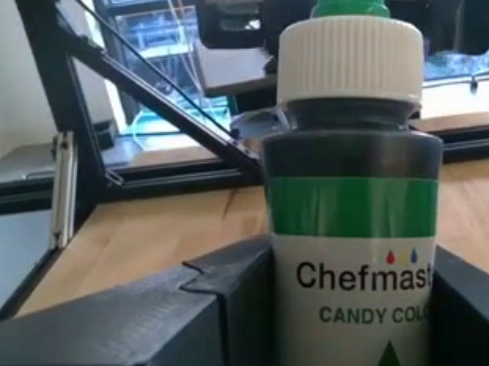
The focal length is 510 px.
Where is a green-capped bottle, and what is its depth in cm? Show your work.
Location: (349, 165)
Opposite edges: (266, 175), (437, 175)
Span in pixels = 437 - 266 = 171 px
Real span ≈ 3.0 cm
Depth = focal length * real span / span in pixels = 510 * 3.0 / 171 = 8.9 cm
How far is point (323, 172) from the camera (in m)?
0.085
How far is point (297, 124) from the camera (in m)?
0.096
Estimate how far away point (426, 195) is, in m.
0.088
